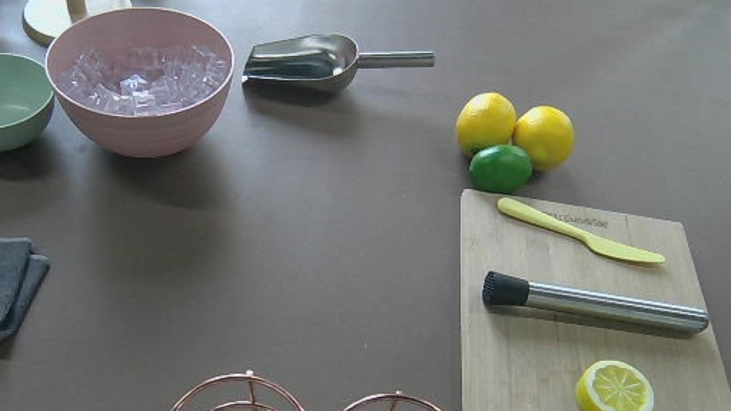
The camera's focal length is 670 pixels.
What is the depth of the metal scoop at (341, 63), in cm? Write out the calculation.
Actual span ~ 23.1 cm
Edge pixels: (246, 63), (434, 63)
Span in the image = 434 - 246 = 188 px
Distance = focal length * actual span / span in the image = 670 * 23.1 / 188 = 82.3 cm
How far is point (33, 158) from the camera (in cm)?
73.7
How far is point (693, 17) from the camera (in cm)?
101.2
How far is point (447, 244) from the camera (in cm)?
69.6
